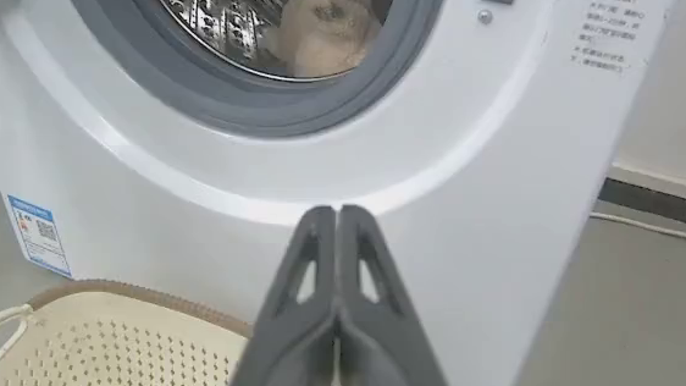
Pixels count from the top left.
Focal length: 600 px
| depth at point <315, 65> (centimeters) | 63 |
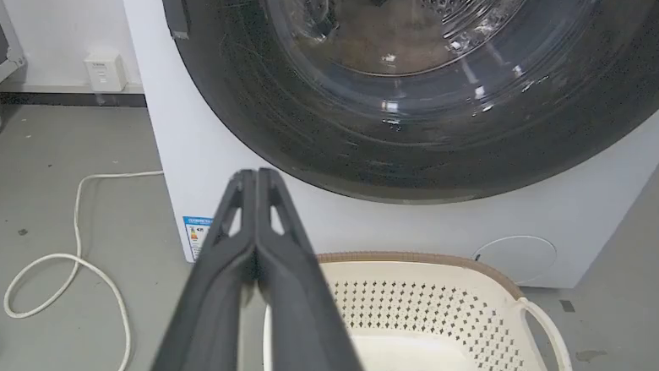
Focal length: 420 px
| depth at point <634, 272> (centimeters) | 76 |
